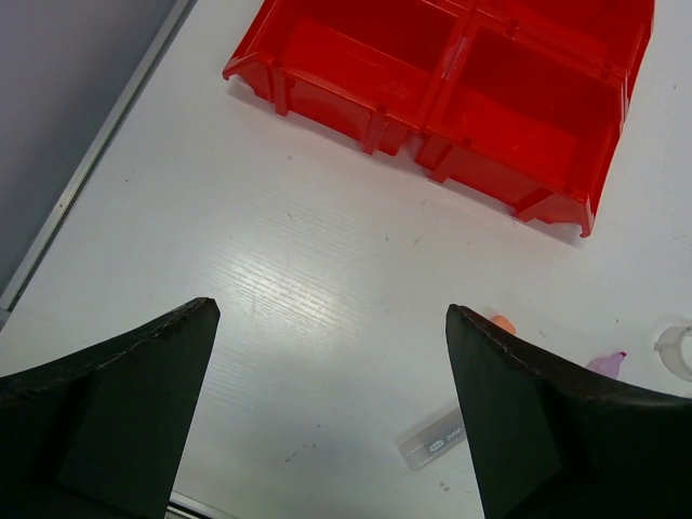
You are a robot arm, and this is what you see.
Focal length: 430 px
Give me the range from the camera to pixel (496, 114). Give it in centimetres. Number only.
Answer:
42.0
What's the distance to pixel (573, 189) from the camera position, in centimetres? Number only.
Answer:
33.1
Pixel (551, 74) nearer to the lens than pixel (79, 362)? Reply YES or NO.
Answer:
NO
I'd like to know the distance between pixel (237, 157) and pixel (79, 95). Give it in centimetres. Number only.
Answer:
15.1
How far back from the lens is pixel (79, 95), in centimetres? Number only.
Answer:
37.8
